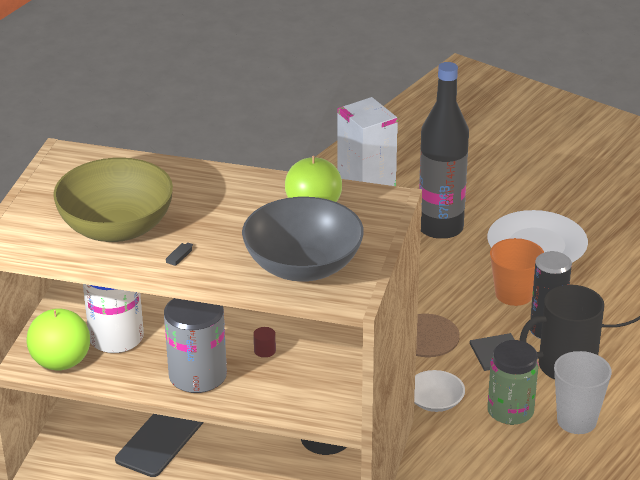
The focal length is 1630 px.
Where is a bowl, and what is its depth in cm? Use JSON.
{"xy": [113, 198], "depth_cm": 204.9}
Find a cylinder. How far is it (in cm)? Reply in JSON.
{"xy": [264, 342], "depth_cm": 209.2}
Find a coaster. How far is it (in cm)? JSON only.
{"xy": [435, 335], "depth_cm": 245.6}
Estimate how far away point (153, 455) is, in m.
2.223
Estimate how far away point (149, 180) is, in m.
2.041
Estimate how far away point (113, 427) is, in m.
2.281
